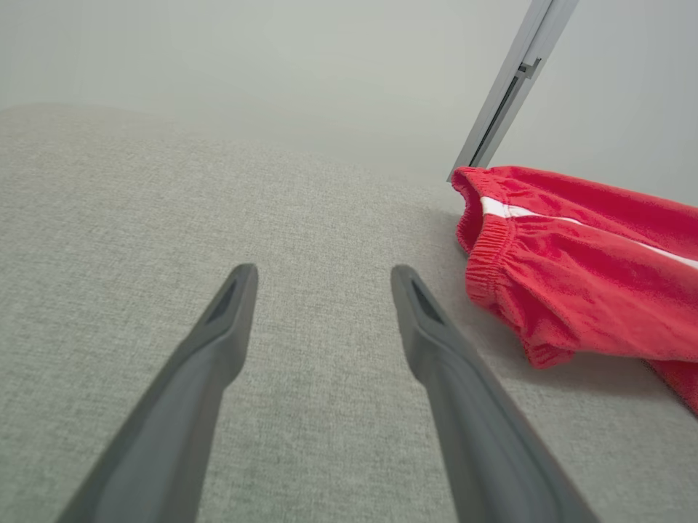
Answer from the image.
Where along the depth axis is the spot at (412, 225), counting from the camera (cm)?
30.1 cm.

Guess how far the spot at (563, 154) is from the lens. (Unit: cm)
70.1 cm.

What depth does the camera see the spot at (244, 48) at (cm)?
59.1 cm.

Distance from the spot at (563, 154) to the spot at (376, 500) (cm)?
76.0 cm.

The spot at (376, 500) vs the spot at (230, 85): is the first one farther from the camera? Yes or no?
No.

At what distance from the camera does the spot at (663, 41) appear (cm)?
57.2 cm.

